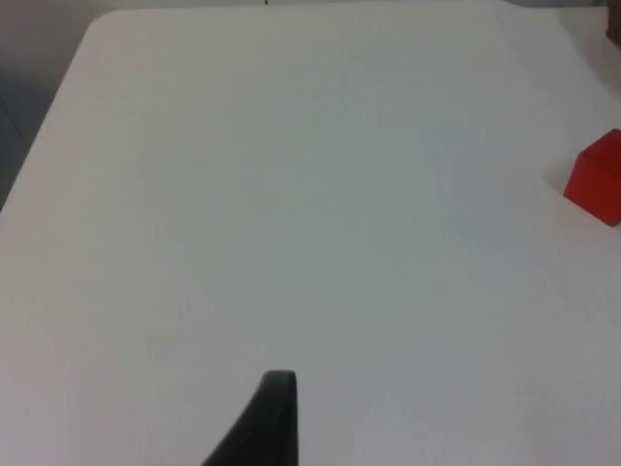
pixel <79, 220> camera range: 546 millimetres
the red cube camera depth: 486 millimetres
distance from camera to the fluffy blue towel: Not in the image
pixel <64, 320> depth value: 475 millimetres
